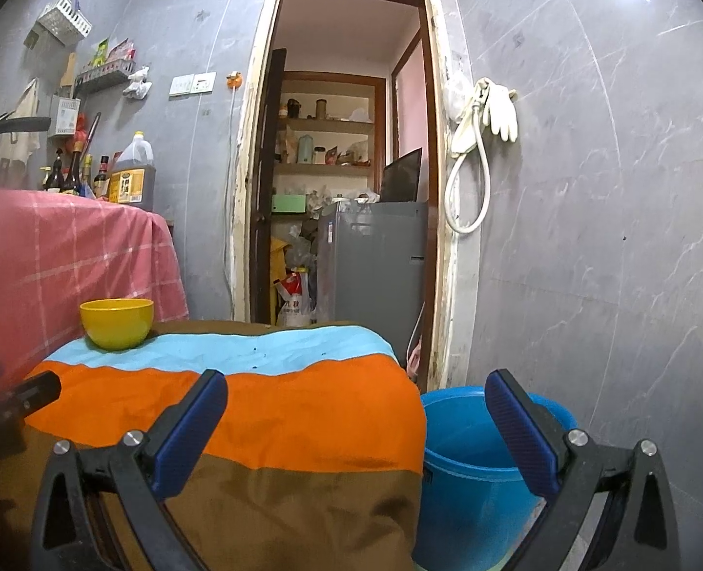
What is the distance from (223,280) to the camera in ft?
2.929

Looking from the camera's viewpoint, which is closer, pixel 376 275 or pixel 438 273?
pixel 438 273

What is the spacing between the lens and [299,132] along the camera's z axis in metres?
2.109

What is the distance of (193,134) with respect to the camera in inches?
31.71

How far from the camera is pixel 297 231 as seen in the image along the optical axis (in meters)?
1.892

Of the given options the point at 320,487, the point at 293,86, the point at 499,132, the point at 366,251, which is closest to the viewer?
the point at 320,487

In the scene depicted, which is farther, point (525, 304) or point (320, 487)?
point (525, 304)

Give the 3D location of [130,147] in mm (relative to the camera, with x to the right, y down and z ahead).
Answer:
(-623, -392, 605)

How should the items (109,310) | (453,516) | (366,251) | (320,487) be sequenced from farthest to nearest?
(366,251), (109,310), (453,516), (320,487)

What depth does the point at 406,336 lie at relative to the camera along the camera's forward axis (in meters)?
1.434

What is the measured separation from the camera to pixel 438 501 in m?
0.286

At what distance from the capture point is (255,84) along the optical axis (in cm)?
82.9

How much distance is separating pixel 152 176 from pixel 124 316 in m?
0.518

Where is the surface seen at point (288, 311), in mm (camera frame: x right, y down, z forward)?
(-389, 158, 1829)

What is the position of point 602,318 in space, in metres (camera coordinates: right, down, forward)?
(0.555, 0.072, 0.489)

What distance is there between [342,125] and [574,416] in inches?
90.55

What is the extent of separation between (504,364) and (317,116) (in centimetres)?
210.8

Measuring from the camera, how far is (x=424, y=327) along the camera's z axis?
1.169m

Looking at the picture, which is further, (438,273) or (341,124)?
(341,124)

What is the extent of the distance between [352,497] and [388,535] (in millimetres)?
40

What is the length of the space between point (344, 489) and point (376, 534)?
0.042 m

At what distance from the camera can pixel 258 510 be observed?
0.482ft

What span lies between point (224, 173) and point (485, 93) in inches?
34.76
